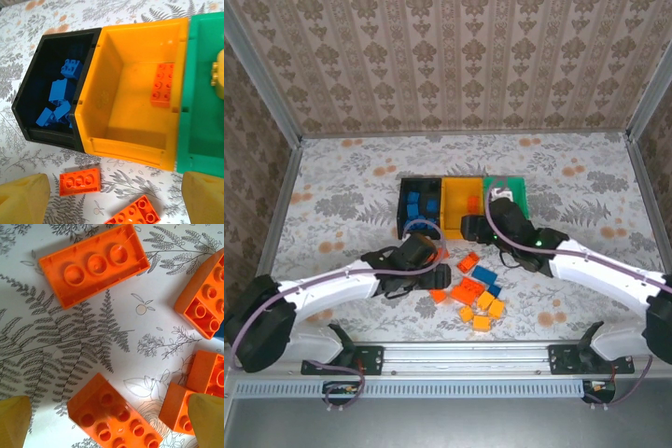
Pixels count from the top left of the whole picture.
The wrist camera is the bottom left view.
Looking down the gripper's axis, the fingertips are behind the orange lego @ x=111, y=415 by 0.011 m.
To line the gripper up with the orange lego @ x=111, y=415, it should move 0.001 m to the right and 0.023 m down.
